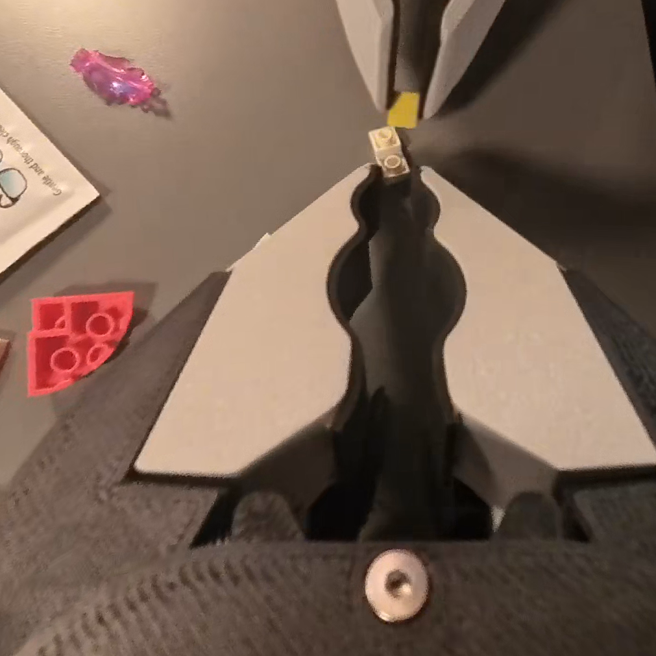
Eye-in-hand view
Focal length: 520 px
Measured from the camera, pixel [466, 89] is 15 cm away.
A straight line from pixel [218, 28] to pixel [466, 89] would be 8 cm long.
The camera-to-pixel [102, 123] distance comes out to 16 cm.
